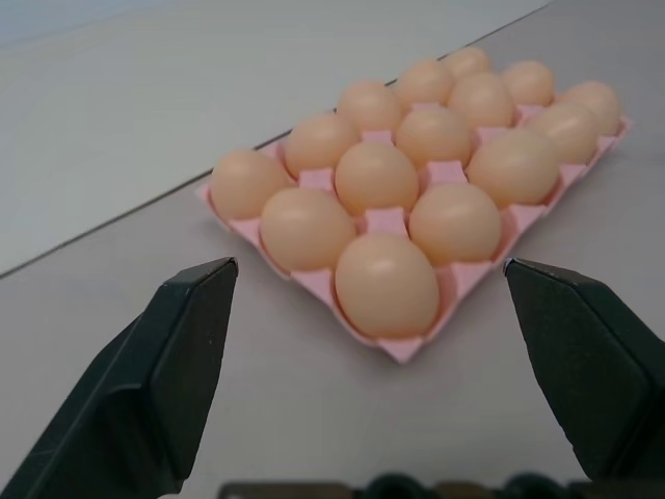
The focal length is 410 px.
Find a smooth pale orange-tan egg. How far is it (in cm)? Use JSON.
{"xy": [387, 286], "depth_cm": 14.8}
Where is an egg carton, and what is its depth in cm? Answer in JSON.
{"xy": [458, 278], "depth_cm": 15.8}
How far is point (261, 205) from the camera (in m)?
0.183
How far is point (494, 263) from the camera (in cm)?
17.3
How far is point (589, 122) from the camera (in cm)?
20.9
